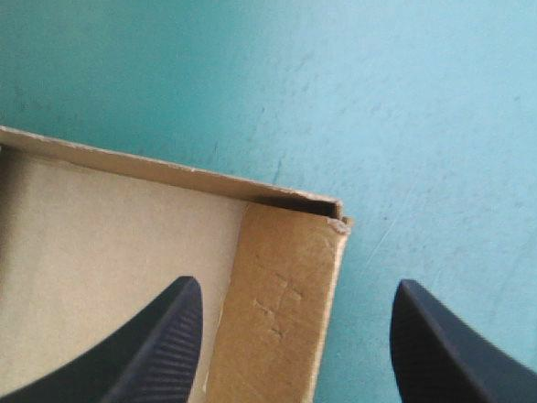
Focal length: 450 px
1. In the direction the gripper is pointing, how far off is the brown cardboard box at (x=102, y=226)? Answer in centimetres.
16.7
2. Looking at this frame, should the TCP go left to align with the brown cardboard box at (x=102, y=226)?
yep
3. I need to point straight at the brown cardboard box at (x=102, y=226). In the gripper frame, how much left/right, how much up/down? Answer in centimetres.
12.5 to the left / 5.4 down
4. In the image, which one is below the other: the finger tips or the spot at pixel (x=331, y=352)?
the spot at pixel (x=331, y=352)
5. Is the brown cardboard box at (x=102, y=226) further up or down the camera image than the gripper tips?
up
